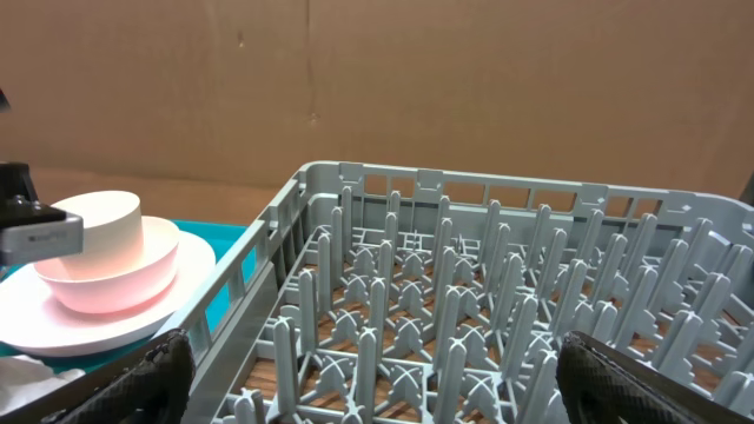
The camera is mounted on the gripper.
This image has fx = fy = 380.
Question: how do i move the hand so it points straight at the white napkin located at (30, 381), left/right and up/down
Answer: Left: 9.2 in; down: 5.6 in

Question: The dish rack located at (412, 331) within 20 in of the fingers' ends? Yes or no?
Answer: Yes

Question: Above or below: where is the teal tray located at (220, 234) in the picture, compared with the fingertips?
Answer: Above

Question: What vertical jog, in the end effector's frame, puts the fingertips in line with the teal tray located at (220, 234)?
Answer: Down: 6.2 in

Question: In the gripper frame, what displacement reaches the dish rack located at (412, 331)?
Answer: Right: 1.2 in; down: 5.8 in; forward: 6.8 in

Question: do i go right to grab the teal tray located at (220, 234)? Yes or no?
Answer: No

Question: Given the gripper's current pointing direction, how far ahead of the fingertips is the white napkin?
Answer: 4.4 in

